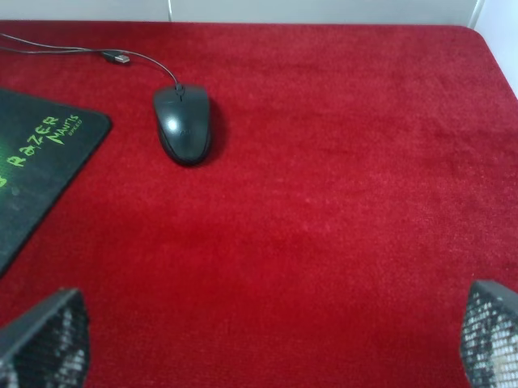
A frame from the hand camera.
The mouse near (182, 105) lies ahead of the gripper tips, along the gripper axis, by 15.2 in.
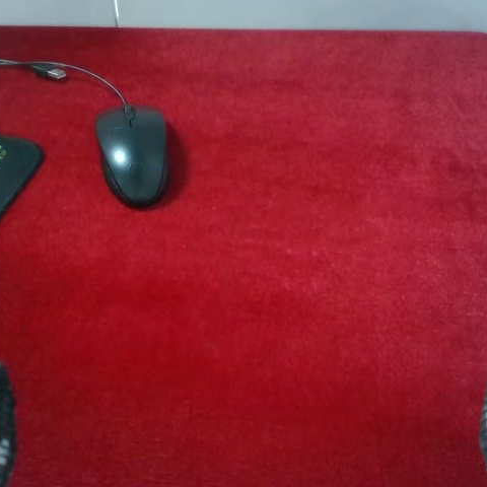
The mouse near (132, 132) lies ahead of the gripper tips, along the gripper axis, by 15.2 in.
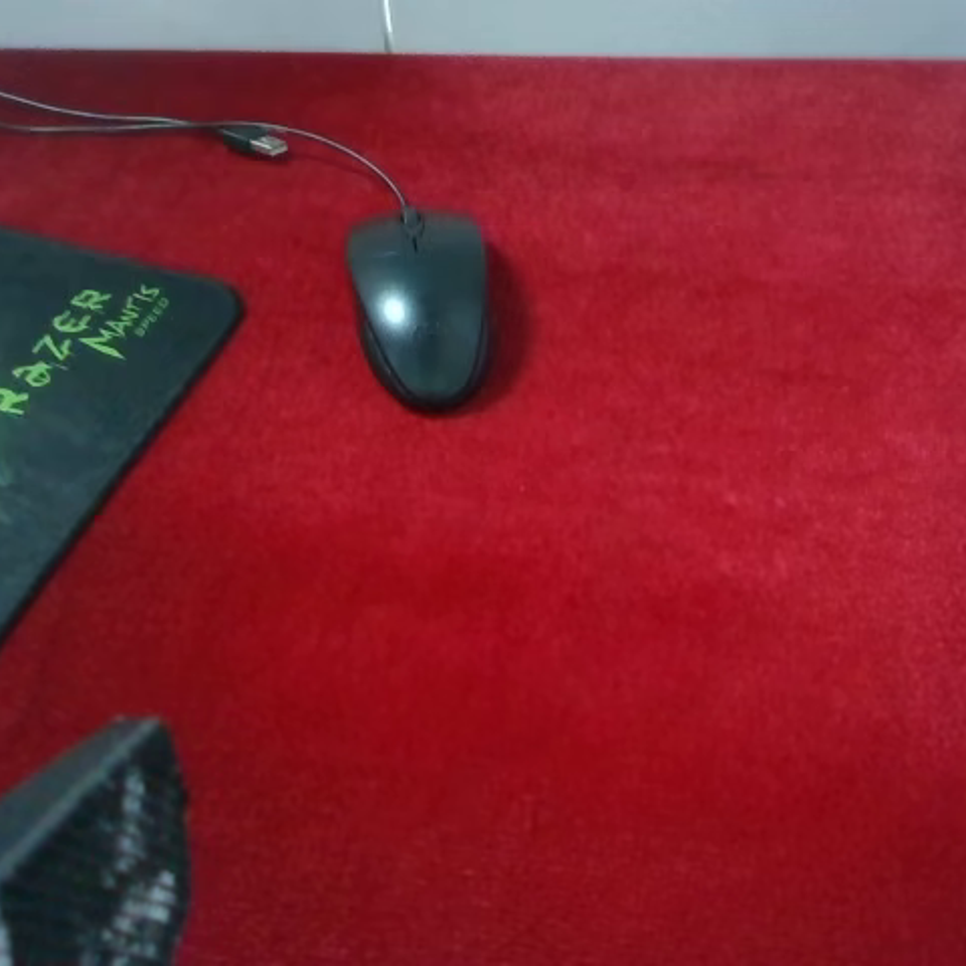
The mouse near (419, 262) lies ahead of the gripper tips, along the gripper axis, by 15.1 in.
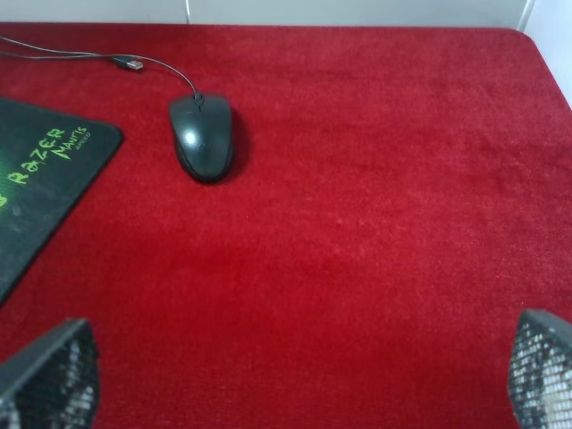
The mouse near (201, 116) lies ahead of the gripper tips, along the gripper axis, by 15.2 in.
